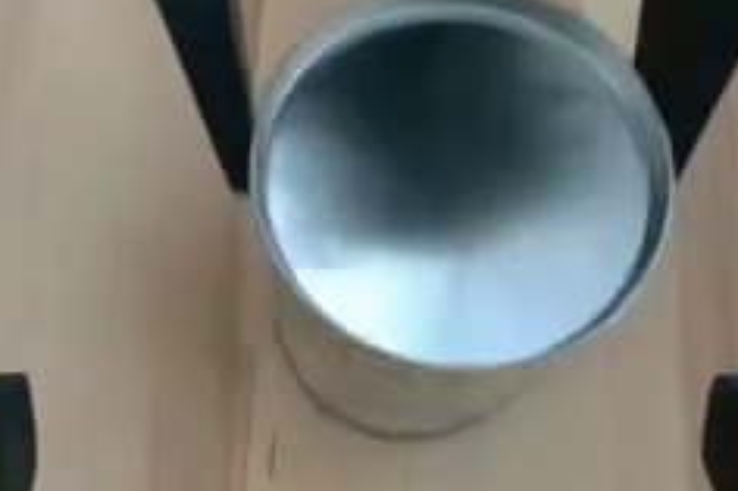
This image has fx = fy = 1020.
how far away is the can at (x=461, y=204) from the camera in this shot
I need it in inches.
6.4
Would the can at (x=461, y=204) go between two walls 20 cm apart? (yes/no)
Yes
